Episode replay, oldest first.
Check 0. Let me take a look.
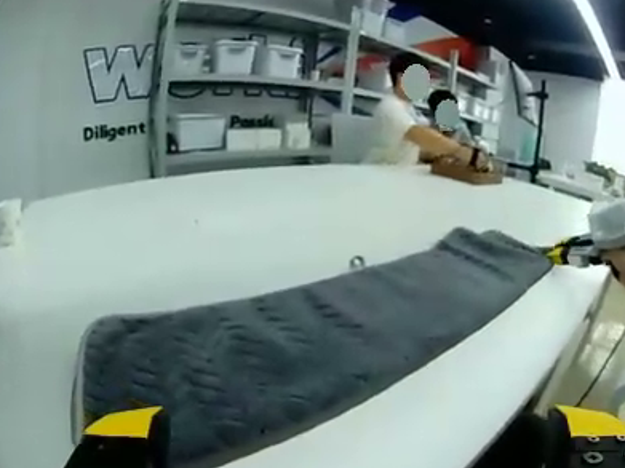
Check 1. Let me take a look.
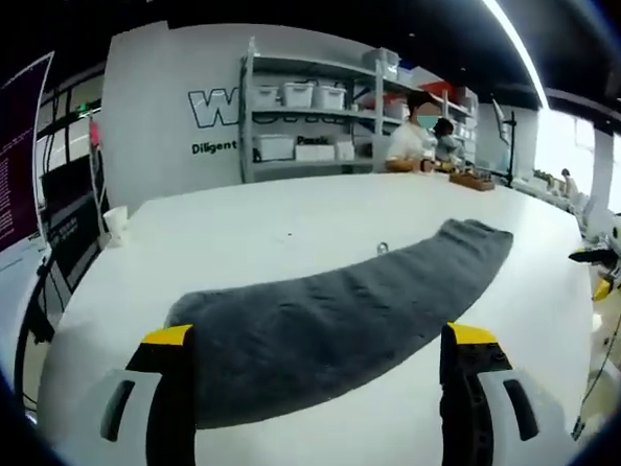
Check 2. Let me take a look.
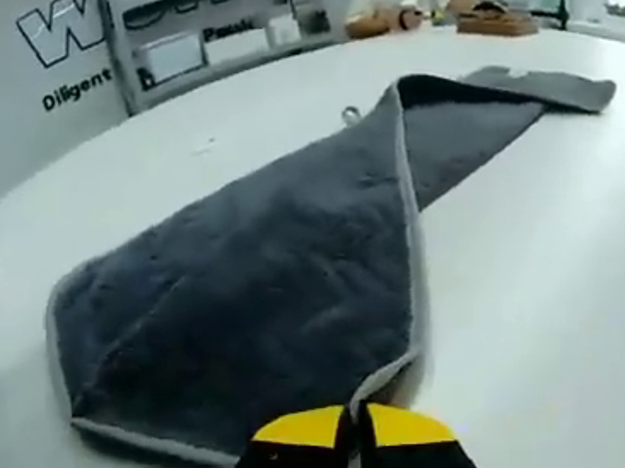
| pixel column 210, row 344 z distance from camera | 0.16 metres |
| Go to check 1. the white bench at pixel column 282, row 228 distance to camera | 0.49 metres |
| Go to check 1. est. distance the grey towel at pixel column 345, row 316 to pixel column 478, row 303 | 0.20 metres |
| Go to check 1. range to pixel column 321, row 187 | 0.85 metres |
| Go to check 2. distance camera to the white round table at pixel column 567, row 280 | 0.16 metres |
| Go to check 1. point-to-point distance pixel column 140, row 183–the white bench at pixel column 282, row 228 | 2.37 metres |
